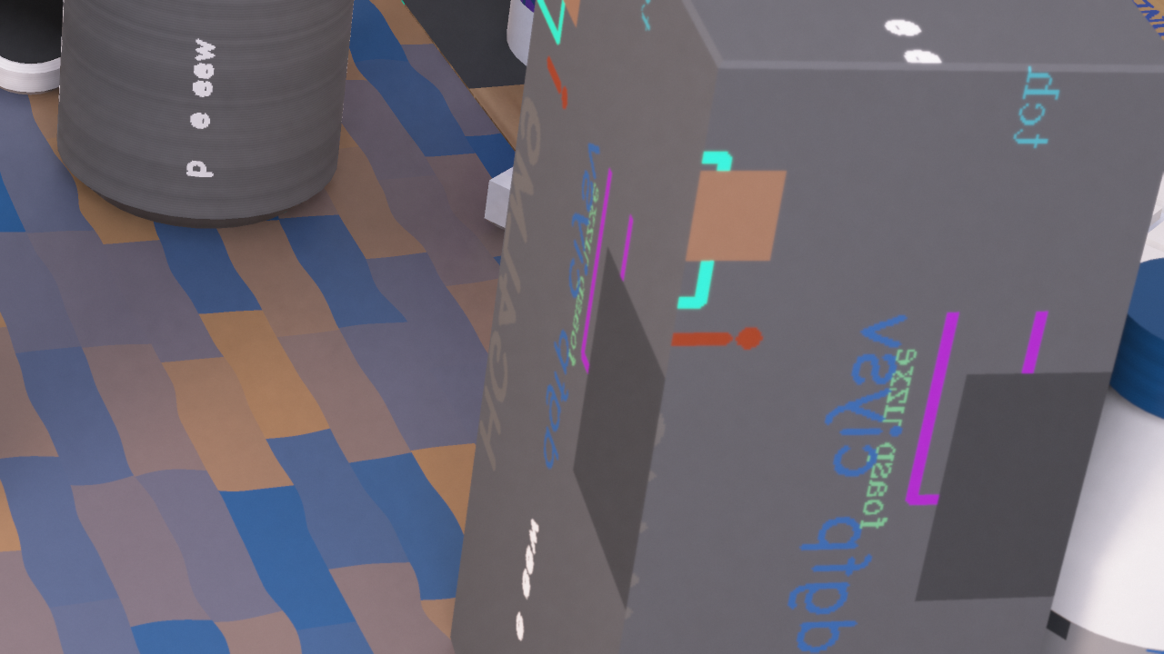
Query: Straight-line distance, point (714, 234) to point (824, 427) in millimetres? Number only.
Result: 40
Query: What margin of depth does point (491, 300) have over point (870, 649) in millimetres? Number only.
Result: 211
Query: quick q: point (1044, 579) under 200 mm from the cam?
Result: no
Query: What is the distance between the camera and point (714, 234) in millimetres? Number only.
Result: 442
